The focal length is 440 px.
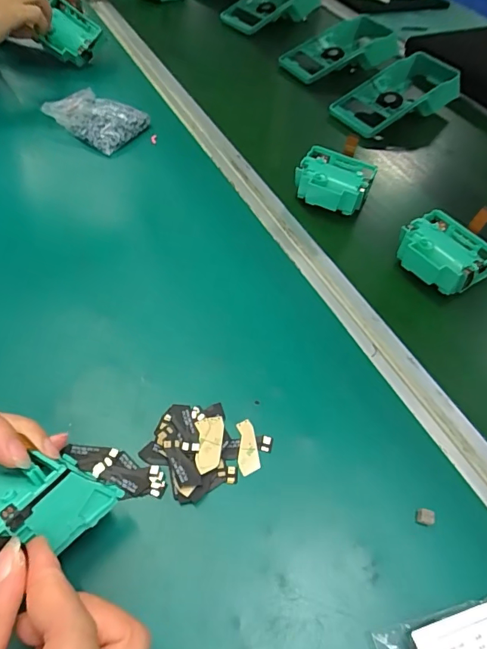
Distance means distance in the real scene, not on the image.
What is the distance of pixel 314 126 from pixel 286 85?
0.077 m

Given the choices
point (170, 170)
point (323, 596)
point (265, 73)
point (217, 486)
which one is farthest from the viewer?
point (265, 73)

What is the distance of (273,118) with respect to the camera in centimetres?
81.2

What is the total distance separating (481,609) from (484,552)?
34 millimetres

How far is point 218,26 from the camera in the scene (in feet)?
2.415

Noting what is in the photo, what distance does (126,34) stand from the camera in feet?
2.159

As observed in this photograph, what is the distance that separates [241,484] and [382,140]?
1.529ft

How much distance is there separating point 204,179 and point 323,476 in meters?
0.327

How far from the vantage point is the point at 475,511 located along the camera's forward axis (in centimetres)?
28.7

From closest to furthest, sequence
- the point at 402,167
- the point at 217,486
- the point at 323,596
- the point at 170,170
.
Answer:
the point at 323,596 → the point at 217,486 → the point at 170,170 → the point at 402,167

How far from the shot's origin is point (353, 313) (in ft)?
1.227

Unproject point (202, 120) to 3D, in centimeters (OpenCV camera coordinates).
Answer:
(-5.2, -25.8, 55.4)

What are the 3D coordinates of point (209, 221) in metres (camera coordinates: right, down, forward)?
(-0.034, -0.104, 0.446)

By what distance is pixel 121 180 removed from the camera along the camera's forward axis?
478 mm

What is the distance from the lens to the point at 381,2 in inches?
32.11

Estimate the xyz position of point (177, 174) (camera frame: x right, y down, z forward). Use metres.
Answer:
(-0.072, -0.163, 0.478)

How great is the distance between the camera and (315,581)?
0.254 metres

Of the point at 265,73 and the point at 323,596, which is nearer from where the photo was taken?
the point at 323,596

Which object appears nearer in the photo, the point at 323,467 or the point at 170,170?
the point at 323,467

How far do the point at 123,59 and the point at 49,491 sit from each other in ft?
2.061

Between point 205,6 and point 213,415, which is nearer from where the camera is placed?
point 213,415

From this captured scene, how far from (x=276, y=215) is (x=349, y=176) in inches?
3.28

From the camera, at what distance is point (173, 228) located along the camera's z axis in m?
0.452
